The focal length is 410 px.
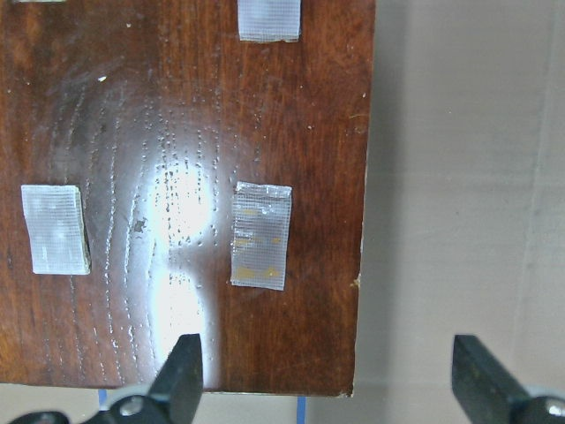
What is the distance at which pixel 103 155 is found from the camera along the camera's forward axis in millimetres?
224

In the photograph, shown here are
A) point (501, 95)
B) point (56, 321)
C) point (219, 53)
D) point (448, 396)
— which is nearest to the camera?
point (219, 53)

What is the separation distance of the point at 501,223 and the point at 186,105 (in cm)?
36.1

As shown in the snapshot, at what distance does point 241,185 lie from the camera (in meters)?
0.225

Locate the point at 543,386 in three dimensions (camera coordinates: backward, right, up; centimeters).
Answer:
(-46.8, 29.7, -19.9)

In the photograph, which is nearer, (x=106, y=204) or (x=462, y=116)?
(x=106, y=204)

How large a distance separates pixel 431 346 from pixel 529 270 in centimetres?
13.5

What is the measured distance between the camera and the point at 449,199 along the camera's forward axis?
42.9 centimetres

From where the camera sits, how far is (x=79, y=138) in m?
0.223

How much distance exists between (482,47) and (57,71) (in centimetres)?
37.4

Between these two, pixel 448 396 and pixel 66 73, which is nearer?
pixel 66 73

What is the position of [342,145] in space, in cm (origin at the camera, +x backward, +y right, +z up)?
(-22.0, 3.1, 3.7)

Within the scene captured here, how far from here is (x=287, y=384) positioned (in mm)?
248

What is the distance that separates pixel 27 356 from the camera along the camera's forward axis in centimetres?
24.9

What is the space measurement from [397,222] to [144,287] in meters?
0.284

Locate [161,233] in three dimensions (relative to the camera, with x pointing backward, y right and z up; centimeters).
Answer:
(-23.1, -7.0, -1.1)

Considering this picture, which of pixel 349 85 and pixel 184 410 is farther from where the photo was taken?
pixel 349 85

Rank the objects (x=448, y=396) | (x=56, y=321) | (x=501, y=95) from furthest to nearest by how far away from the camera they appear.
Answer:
(x=448, y=396), (x=501, y=95), (x=56, y=321)

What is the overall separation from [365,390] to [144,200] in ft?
1.202

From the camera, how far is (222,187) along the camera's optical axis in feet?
0.740

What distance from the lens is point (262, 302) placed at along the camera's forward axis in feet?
0.779

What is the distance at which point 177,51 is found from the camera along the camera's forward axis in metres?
0.213

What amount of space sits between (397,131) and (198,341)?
1.105 feet
